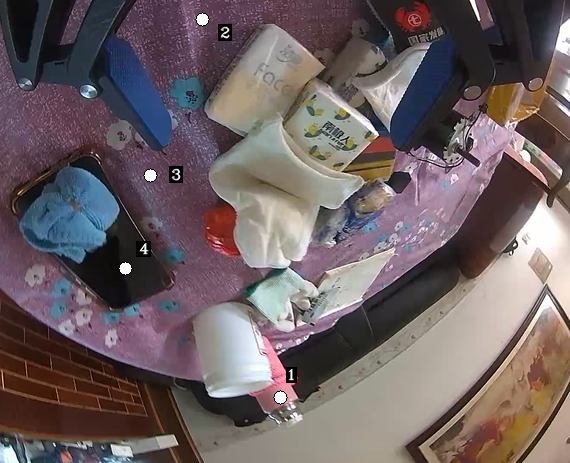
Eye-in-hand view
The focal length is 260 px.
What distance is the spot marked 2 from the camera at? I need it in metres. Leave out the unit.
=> 0.102
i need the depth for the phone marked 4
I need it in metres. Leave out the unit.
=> 0.190
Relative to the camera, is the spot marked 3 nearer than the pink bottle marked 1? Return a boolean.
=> True
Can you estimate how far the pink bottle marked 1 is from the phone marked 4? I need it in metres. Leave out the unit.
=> 0.355
